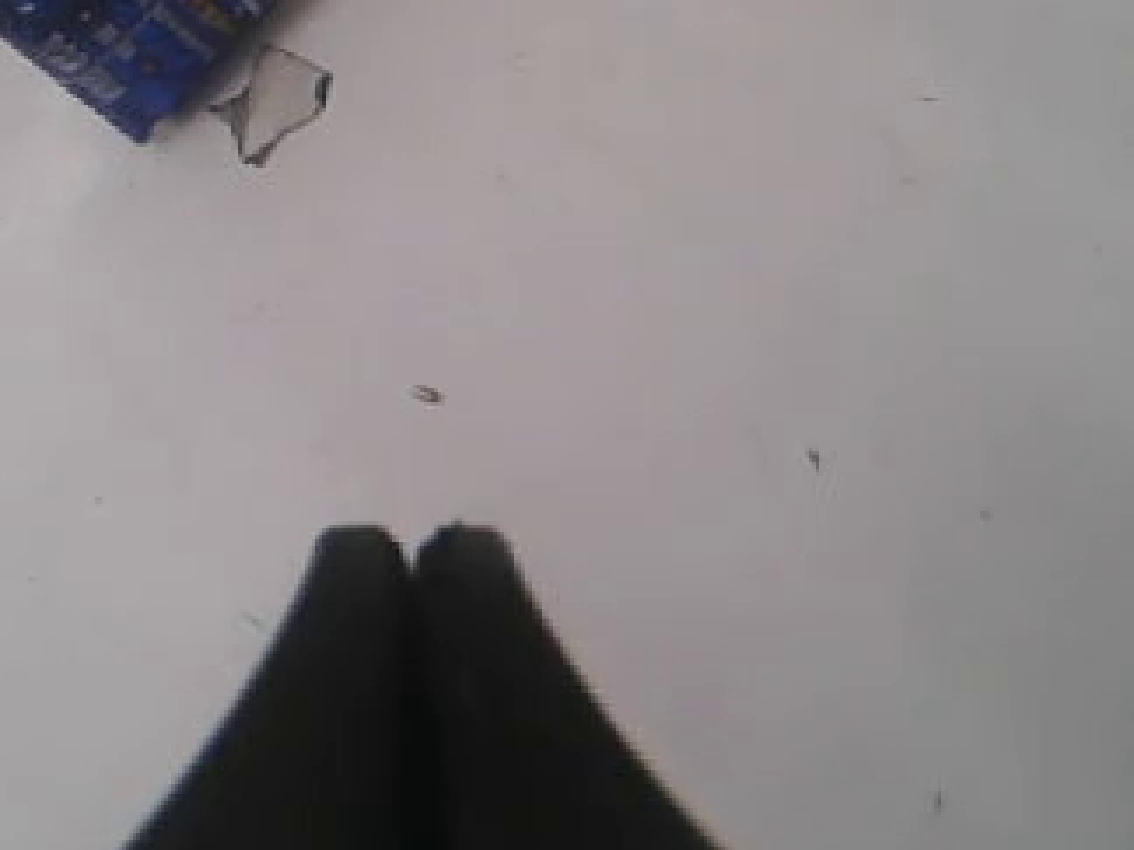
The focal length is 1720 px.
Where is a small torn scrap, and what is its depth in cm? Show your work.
Position in the image: (288, 96)
Edge pixels: (235, 146), (309, 62)
Span in pixels = sqrt((309 - 235)^2 + (146 - 62)^2) = 112 px
Physical span ≈ 2.0 cm
Depth = focal length * physical span / span in pixels = 1720 * 2.0 / 112 = 30.7 cm
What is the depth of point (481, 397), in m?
0.250
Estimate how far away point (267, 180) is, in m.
0.292
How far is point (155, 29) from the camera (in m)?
0.290
